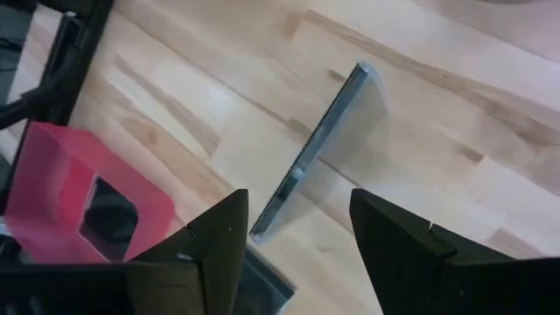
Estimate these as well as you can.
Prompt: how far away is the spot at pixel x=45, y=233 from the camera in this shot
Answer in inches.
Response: 17.9 in

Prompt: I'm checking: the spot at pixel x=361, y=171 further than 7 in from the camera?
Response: yes

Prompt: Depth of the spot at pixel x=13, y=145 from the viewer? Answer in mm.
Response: 533 mm

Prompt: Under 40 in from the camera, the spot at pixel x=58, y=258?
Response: yes

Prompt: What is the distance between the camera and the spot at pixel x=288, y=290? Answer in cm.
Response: 32.2 cm

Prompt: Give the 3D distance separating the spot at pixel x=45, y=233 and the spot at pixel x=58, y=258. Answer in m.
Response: 0.062 m

